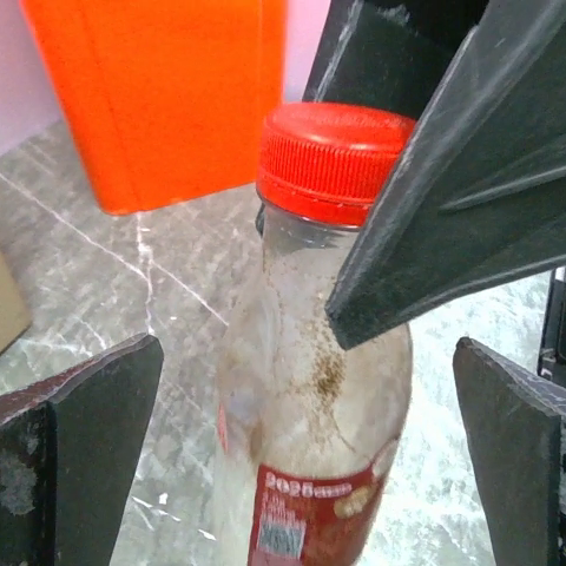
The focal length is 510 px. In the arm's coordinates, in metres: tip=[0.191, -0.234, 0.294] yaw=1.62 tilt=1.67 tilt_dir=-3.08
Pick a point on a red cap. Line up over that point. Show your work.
Red cap: pixel (333, 144)
Spot straight below the gripper: (305, 346)
Offset right in the image ≈ 0.004 m
Offset up in the image ≈ 0.000 m
Image right, in the arm's axes = (cos(yaw), sin(yaw)) = (cos(1.62), sin(1.62)) = (-0.049, 0.999)
Image up, in the arm's axes = (-sin(yaw), cos(yaw)) = (-0.999, -0.049)
Move = offset right * image right + offset up * image up = 0.004 * (-0.049, 0.999) + 0.000 * (-0.999, -0.049) = (0.000, 0.004) m
Target = tip + move = (0.191, -0.234) + (0.000, 0.004) = (0.191, -0.230) m
Length of the move = sqrt(0.000^2 + 0.004^2) = 0.004 m
Lined up before the move (within 0.02 m)? 0.004 < 0.02, so yes
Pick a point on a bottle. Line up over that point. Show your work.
Bottle: pixel (311, 397)
Spot straight below the gripper: (305, 346)
Offset right in the image ≈ 0.003 m
Offset up in the image ≈ -0.023 m
Image right, in the arm's axes = (cos(yaw), sin(yaw)) = (cos(1.62), sin(1.62)) = (-0.049, 0.999)
Image up, in the arm's axes = (-sin(yaw), cos(yaw)) = (-0.999, -0.049)
Move = offset right * image right + offset up * image up = 0.003 * (-0.049, 0.999) + (-0.023) * (-0.999, -0.049) = (0.023, 0.004) m
Target = tip + move = (0.191, -0.234) + (0.023, 0.004) = (0.214, -0.230) m
Length of the move = sqrt(0.023^2 + 0.004^2) = 0.023 m
Lined up before the move (within 0.02 m)? 0.023 >= 0.02, so no
